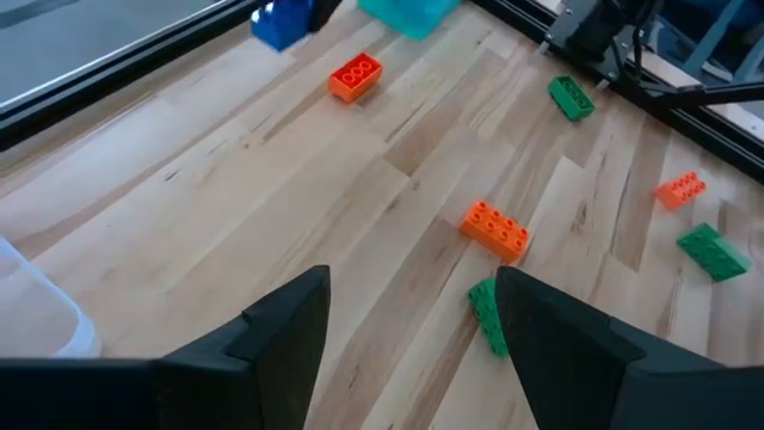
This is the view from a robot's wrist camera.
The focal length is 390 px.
Is the gripper currently left of the blue block at pixel (279, 19)? Answer yes or no.
No.
In this view, is the red-orange block at pixel (359, 73) located to the left of the fingertips? Answer yes or no.
Yes.
